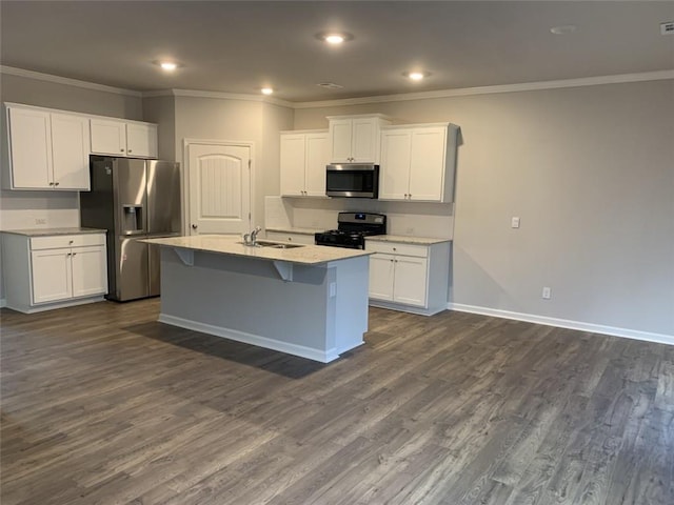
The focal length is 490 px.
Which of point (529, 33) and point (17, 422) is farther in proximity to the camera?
point (529, 33)

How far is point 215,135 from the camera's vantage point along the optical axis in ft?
21.3

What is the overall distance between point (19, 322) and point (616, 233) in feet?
20.1

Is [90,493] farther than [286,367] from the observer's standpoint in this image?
No

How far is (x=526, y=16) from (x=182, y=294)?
3845mm

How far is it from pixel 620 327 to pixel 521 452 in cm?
298

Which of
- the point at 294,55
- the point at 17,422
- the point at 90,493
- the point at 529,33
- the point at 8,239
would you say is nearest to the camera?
the point at 90,493

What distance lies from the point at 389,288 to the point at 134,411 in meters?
3.42

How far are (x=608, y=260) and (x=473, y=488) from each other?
140 inches

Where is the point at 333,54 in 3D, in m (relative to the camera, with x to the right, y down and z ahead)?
(-0.03, -1.74, 4.32)

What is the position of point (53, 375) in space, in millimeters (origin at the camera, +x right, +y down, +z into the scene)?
(-2119, 916, 3686)

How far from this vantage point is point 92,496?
2275 mm

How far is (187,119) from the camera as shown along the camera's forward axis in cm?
638

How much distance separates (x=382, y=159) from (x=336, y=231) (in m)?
1.09

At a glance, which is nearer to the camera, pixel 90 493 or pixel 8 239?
pixel 90 493

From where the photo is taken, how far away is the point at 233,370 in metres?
3.88

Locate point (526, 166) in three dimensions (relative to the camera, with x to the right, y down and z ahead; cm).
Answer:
(209, -95, 546)

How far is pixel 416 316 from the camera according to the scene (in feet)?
18.8

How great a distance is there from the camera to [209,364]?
400 centimetres

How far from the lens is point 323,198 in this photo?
6965 millimetres

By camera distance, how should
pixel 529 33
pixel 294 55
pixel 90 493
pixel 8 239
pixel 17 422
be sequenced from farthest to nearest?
pixel 8 239 → pixel 294 55 → pixel 529 33 → pixel 17 422 → pixel 90 493

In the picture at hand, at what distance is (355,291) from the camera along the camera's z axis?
14.4 ft

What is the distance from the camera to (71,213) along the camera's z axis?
6066 mm
